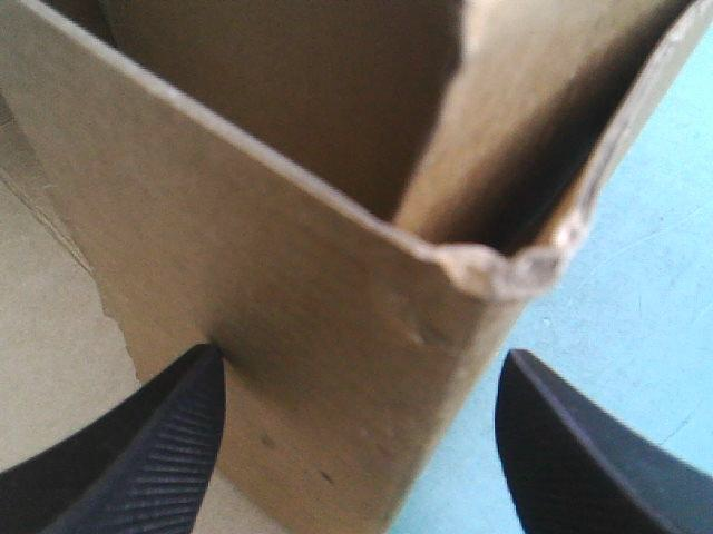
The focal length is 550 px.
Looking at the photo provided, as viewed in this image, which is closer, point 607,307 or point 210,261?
point 210,261

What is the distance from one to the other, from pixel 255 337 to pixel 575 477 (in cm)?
6.1

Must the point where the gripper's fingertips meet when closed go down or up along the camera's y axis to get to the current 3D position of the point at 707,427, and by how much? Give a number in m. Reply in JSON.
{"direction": "down", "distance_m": 0.048}

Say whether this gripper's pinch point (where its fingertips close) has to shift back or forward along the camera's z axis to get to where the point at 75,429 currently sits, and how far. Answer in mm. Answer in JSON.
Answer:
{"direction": "forward", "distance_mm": 100}

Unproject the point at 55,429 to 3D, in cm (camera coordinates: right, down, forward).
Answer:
(-12.0, 7.6, 22.2)

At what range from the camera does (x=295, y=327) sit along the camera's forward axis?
9.5 cm

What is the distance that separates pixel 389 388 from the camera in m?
0.089

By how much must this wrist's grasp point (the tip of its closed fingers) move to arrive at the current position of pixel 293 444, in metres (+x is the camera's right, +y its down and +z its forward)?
(-0.017, 0.019, 0.015)

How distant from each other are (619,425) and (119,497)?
7.5 centimetres

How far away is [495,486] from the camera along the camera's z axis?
0.221m

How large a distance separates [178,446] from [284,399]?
1.18 inches

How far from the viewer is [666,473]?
0.074m

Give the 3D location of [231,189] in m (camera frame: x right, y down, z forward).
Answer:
(-0.018, -0.007, 0.079)

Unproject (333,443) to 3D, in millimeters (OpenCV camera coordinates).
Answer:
(-5, 44, 120)

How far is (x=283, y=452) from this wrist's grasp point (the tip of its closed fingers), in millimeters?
40

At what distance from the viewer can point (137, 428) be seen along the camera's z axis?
3.30 inches

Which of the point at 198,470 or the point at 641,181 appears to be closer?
the point at 198,470

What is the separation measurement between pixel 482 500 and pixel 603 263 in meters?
0.131

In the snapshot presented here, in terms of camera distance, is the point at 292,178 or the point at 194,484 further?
the point at 194,484

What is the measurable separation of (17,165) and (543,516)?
0.962 feet

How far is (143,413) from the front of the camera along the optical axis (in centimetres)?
8.8

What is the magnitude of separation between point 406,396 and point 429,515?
0.498ft

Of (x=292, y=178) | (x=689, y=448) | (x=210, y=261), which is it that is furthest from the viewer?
(x=689, y=448)

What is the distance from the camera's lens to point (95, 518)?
0.213ft

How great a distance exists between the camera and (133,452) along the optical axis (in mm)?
77

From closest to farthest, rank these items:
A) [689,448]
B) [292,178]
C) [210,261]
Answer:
[292,178], [210,261], [689,448]

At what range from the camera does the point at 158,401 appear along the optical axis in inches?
3.63
